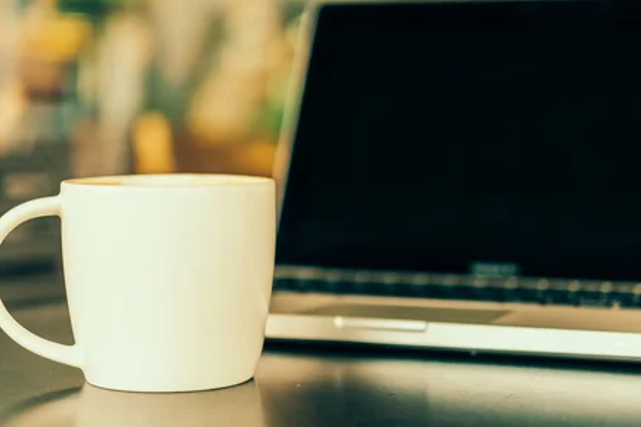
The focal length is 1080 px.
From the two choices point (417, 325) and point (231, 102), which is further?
point (231, 102)

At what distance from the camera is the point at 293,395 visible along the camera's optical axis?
1.72ft

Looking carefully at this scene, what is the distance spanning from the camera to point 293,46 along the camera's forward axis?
124 inches

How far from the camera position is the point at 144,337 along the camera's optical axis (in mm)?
515

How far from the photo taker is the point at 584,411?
1.62 ft

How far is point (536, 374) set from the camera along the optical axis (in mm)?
570

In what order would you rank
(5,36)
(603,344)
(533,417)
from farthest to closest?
1. (5,36)
2. (603,344)
3. (533,417)

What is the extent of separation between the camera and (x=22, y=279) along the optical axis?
3.71 feet

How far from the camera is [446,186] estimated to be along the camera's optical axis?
0.85 meters

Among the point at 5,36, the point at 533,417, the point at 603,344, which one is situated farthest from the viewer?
the point at 5,36

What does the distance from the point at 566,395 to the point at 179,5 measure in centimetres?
273

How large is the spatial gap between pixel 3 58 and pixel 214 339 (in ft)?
8.37

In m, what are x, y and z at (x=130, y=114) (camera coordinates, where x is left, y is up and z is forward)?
(0.54, 0.28, 3.08)

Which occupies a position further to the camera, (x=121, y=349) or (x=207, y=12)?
(x=207, y=12)

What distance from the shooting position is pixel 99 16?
10.00 ft

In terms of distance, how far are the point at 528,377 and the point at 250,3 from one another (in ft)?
8.87

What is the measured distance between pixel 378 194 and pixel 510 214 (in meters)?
0.11

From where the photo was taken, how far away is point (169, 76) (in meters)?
3.11

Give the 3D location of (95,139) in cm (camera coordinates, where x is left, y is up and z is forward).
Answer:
(63, 21, 302)

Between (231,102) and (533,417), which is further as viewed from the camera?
(231,102)

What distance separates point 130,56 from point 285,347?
2542mm

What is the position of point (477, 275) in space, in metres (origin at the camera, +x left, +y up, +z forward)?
(-0.12, -0.05, 0.81)
